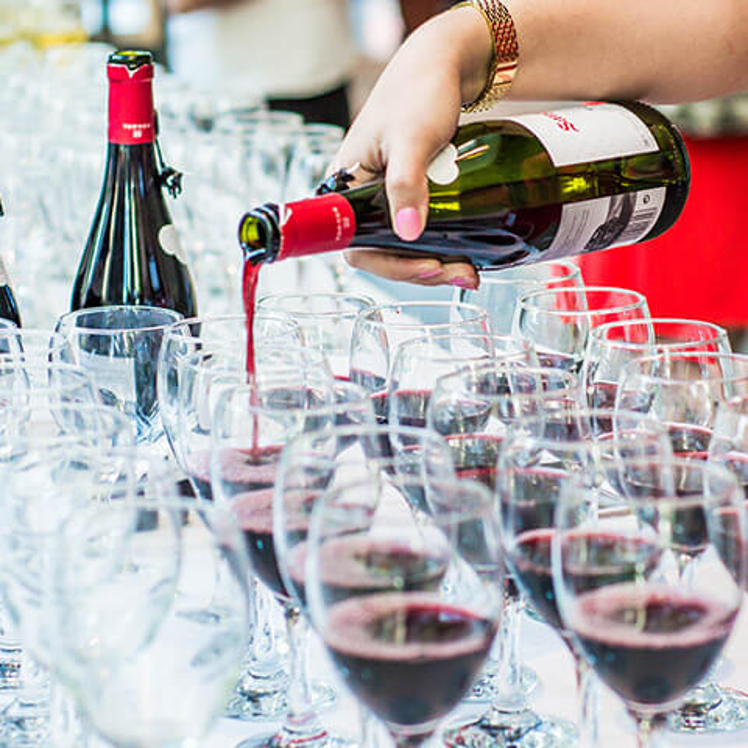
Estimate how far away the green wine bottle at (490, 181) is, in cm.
135.7
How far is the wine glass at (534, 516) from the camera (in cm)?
106.5
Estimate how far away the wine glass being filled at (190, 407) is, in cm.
126.7
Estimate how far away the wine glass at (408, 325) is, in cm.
125.0
